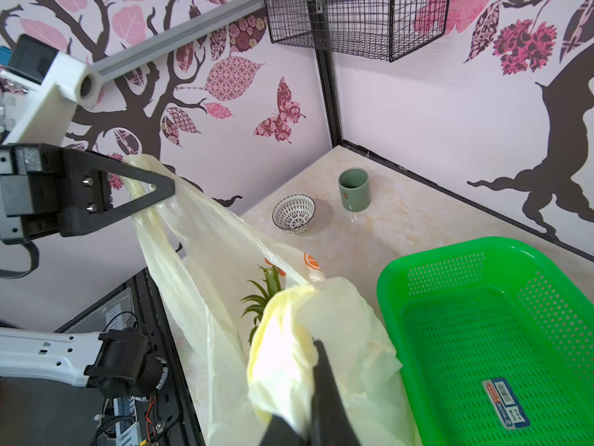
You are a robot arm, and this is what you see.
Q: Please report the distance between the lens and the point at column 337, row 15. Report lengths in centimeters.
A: 59.5 centimeters.
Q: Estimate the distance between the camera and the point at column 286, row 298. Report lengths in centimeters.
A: 9.7 centimeters.
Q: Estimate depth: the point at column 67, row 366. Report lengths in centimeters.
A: 38.7 centimeters.
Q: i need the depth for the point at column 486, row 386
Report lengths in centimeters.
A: 37.5 centimeters.
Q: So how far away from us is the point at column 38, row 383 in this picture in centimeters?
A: 59.9 centimeters.
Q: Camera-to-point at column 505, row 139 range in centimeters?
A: 48.5 centimeters.
